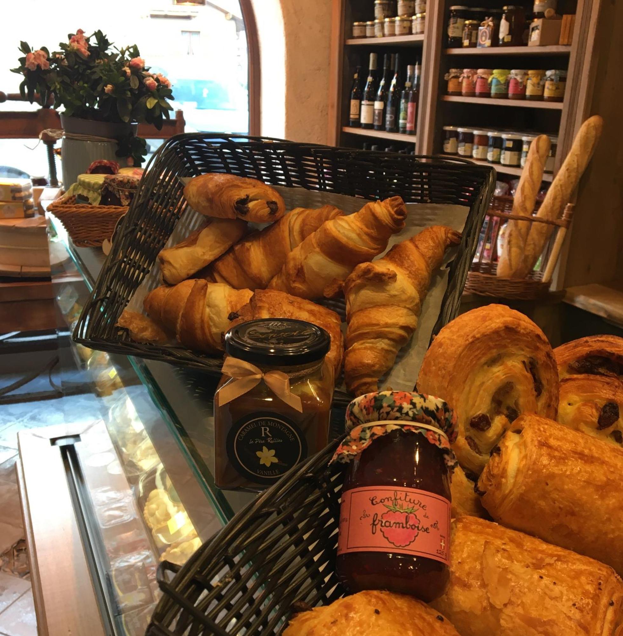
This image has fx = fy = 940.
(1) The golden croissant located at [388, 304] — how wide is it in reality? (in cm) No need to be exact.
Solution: 7 cm
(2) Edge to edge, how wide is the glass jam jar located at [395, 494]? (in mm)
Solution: 58 mm
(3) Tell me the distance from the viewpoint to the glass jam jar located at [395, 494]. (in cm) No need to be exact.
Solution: 50 cm
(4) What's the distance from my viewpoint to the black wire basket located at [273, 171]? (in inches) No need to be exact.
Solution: 37 in
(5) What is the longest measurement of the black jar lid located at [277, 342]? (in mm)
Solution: 67 mm
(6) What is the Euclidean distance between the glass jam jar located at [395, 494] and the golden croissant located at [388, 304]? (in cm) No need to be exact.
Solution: 28 cm
